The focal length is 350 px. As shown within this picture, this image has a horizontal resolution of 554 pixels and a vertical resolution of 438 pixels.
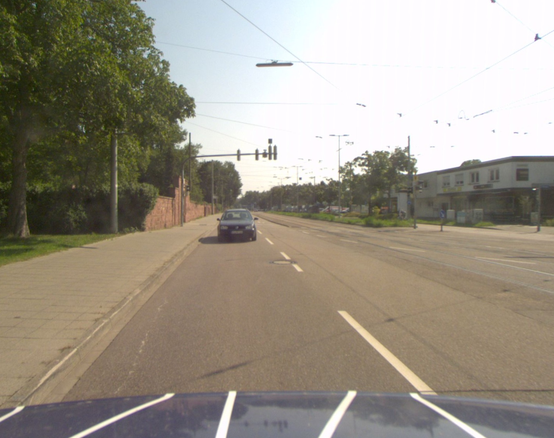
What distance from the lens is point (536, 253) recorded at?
1338 cm

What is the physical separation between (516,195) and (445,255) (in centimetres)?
3658

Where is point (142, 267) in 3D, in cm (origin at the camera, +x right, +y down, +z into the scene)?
(-350, 124, 869)

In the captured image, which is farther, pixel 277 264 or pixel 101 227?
pixel 101 227

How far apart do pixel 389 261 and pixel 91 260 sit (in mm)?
8555

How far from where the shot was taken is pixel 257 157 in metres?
26.7

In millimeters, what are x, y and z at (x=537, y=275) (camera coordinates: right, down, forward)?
(6120, 1333, 9371)

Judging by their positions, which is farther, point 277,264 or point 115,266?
point 277,264

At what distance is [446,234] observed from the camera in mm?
21850

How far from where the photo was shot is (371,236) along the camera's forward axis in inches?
791

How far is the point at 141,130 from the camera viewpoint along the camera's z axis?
11510 mm

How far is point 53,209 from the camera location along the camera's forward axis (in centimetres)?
1564

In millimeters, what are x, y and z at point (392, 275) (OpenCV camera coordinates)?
(2587, 1307, 8659)

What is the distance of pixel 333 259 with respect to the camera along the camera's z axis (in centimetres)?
1082

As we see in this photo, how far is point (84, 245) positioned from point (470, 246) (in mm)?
14914

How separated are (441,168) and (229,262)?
49.8 m

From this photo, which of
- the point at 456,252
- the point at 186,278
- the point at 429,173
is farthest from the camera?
the point at 429,173

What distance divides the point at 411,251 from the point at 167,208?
51.4 feet

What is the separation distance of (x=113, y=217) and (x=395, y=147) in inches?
1804

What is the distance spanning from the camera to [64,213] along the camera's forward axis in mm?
15571

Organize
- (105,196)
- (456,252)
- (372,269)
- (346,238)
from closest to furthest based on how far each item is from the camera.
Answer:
(372,269), (456,252), (105,196), (346,238)

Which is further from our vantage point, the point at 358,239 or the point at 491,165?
the point at 491,165

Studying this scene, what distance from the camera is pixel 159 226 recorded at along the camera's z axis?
20658mm
